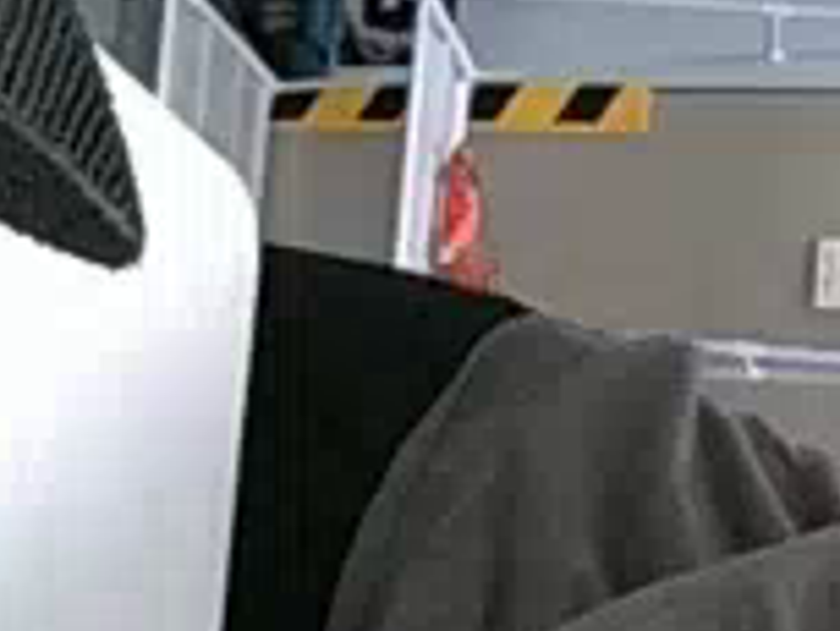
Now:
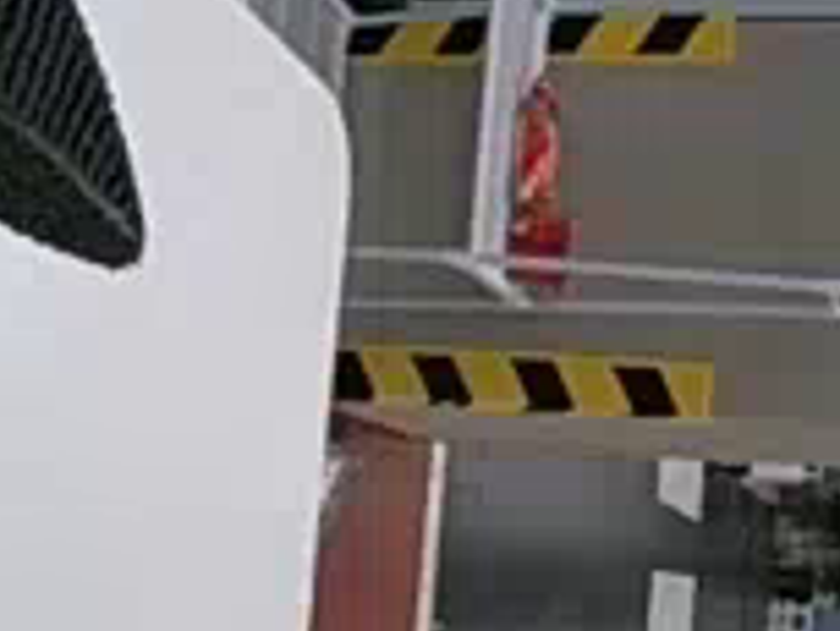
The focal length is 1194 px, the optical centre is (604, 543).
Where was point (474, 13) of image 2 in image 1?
[397, 81]
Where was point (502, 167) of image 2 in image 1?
[423, 230]
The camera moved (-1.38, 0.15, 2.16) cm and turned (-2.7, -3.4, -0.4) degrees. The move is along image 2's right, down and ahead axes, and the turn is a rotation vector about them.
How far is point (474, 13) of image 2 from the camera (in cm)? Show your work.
Same point in image 1: (397, 81)
Lens distortion: small
Without the rotation = (397, 81) rotated by (2.7, 3.4, 0.4) degrees = (469, 18)
Disparity in x = 469 − 474 = -5 px, too small to triangulate
Depth ≈ 216.9 cm
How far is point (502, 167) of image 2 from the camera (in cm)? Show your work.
Same point in image 1: (423, 230)
Lens distortion: small
Without the rotation = (423, 230) rotated by (2.7, 3.4, 0.4) degrees = (495, 171)
Disparity in x = 495 − 502 = -7 px, too small to triangulate
Depth ≈ 186.0 cm
